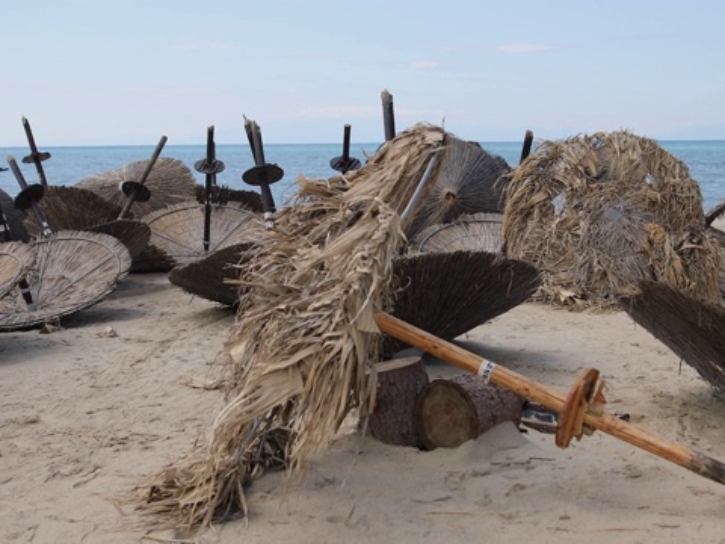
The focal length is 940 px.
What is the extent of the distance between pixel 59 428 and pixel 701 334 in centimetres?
295

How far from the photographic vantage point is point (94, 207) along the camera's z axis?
9623mm

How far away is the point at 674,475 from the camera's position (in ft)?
11.5

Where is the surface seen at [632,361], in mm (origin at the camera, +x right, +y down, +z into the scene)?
(1570, 523, 5406)

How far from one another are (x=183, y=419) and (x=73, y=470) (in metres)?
0.73

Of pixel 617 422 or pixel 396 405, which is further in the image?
pixel 396 405

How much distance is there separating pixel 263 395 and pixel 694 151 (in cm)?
7482

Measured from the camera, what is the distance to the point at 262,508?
10.8ft

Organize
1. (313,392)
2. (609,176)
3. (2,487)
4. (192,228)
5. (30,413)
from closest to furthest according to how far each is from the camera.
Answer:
1. (313,392)
2. (2,487)
3. (30,413)
4. (609,176)
5. (192,228)

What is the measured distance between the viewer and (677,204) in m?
7.52

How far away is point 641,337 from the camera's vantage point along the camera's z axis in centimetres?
609

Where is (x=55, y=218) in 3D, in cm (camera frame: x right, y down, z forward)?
(-314, -55, 965)

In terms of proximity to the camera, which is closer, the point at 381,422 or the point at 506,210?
the point at 381,422

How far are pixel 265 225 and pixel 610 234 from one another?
14.4ft

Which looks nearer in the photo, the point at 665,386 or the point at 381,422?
the point at 381,422

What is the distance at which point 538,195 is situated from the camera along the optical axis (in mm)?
7870

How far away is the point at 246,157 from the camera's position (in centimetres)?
6244

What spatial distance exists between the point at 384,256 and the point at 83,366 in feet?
10.3

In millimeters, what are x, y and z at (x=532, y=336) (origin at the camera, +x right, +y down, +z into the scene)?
(1131, 427, 6196)

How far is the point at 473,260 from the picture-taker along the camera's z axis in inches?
183

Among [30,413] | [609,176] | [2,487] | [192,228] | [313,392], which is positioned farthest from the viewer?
[192,228]

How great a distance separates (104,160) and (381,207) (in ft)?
195

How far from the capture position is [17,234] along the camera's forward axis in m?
8.78
